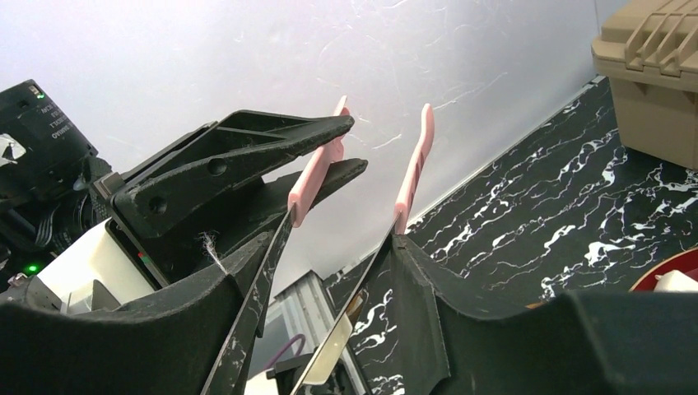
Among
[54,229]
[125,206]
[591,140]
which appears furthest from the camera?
[591,140]

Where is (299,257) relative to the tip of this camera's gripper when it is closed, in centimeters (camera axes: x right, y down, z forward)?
(-9.0, 9.2, 54.7)

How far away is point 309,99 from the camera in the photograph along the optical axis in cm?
56.2

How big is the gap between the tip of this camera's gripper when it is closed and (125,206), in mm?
89

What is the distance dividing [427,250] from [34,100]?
1.761 ft

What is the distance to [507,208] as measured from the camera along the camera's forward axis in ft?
1.93

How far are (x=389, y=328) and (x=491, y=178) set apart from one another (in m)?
0.33

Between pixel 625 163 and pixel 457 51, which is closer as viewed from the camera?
pixel 625 163

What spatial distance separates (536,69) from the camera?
2.242 feet

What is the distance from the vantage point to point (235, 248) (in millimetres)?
186

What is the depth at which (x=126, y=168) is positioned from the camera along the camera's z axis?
520 millimetres

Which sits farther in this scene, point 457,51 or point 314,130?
point 457,51

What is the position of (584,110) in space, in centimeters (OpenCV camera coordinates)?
(43.1, -16.6, 64.7)

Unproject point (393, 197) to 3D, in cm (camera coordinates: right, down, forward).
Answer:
(8.7, -0.6, 70.3)

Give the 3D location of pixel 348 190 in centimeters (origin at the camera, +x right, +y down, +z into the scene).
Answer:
(-0.2, -2.0, 66.3)

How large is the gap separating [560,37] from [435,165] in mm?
337

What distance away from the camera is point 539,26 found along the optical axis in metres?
0.65

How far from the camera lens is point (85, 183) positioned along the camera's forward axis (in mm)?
216

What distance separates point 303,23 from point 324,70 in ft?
0.24

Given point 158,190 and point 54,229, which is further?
point 54,229

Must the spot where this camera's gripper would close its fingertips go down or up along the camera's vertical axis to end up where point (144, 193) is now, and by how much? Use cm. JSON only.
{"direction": "up", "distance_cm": 2.1}

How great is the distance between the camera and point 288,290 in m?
0.73

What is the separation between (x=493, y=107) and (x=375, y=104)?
250mm

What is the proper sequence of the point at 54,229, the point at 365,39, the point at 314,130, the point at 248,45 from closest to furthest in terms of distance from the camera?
the point at 314,130 → the point at 54,229 → the point at 248,45 → the point at 365,39

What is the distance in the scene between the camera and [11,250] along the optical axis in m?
0.20

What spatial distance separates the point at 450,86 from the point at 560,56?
0.813 feet

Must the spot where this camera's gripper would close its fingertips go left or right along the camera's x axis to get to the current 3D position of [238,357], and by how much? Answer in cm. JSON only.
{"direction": "left", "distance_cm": 2.4}
